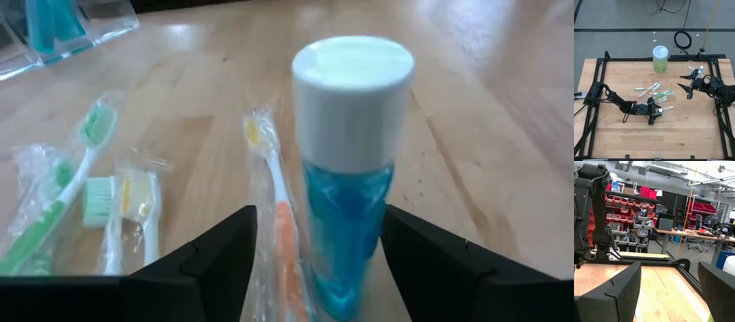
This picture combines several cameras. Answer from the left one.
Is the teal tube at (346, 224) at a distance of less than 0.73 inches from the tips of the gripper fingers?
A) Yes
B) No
B)
